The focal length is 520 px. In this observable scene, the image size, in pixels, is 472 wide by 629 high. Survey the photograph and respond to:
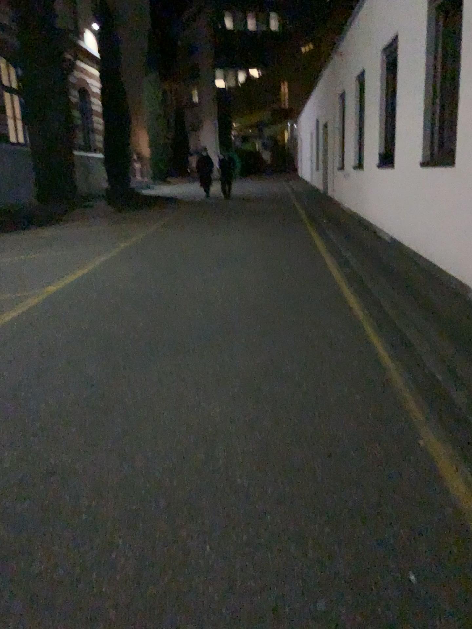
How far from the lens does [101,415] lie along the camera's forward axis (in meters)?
3.02

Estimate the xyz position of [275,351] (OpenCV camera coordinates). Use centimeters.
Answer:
(31, 33, 398)

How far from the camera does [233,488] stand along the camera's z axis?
232 centimetres

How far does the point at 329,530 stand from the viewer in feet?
6.71

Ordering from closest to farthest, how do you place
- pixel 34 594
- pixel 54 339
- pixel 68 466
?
pixel 34 594
pixel 68 466
pixel 54 339

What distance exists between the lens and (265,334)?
14.3ft

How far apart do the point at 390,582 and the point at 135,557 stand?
2.97 feet

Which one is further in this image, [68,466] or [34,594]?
[68,466]

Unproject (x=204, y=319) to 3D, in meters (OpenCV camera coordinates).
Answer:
(-0.28, 0.11, 4.78)

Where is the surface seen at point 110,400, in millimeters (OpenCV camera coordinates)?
(-759, 567, 3203)

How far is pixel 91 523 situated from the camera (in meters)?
2.11

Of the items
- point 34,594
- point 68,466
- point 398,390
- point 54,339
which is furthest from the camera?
point 54,339

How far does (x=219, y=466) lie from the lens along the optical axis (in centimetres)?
248

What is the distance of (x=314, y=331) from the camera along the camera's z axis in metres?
4.38

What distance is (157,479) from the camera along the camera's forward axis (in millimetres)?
2396

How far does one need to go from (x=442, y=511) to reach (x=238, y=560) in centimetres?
88

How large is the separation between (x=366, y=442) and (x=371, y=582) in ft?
3.11

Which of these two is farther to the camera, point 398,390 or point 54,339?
point 54,339

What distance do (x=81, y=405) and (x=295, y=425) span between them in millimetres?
1281

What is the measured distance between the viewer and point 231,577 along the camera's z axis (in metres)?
1.82

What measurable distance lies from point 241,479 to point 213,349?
1735 mm

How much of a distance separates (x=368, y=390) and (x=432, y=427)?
0.53m

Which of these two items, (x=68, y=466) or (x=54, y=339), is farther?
(x=54, y=339)
